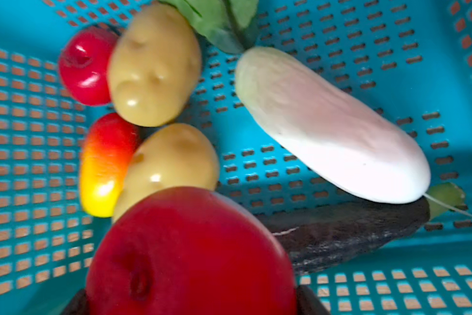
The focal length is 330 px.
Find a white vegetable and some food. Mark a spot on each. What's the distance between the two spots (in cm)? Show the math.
White vegetable: pixel (329, 129), depth ≈ 18.6 cm
Food: pixel (191, 282), depth ≈ 7.8 cm
Difference in the image plane ≈ 8.4 cm
Depth difference = 18.6 − 7.8 = 10.8 cm
Straight-line distance = √(difference in the image plane² + depth difference²) = √(8.4² + 10.8²) = 13.7 cm
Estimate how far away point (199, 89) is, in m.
0.278
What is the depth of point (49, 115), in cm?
27.9
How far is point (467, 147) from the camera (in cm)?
20.0
